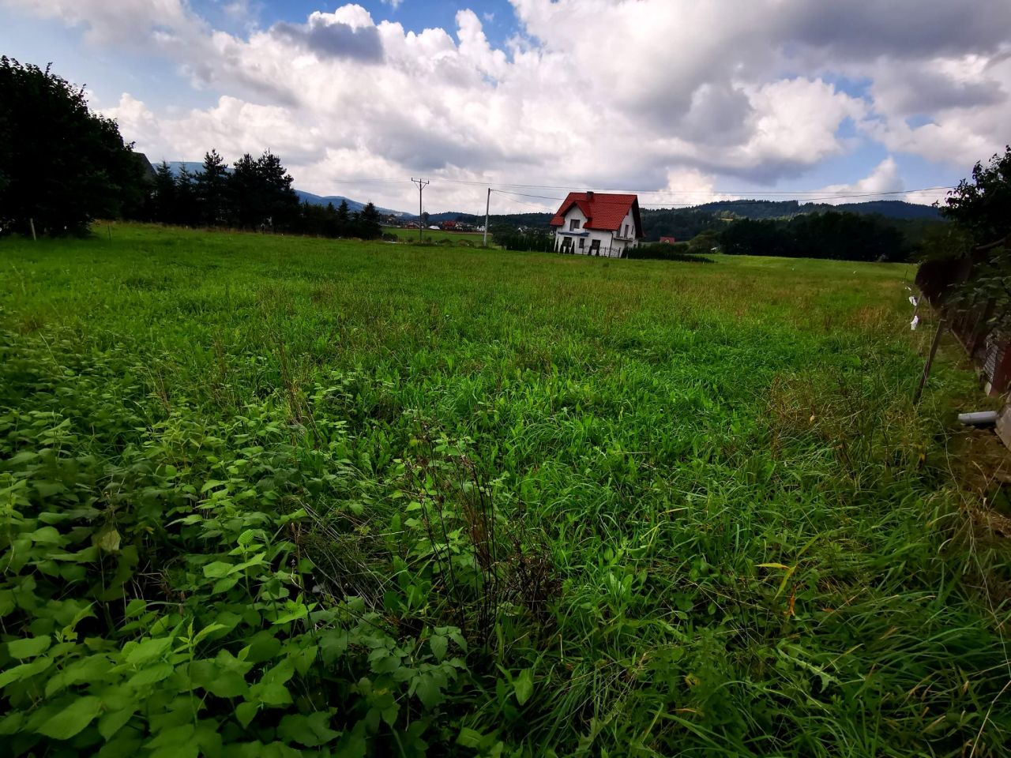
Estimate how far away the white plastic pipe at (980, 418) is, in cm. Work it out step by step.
Edges: (957, 419), (997, 416)
Actual size ≈ 33.7 cm
Size in pixels = √((997 - 957)² + (419 - 416)²) = 40 px
Focal length ≈ 420 px
Distance = focal length × actual size / size in pixels = 420 × 33.7 / 40 = 353.9 cm
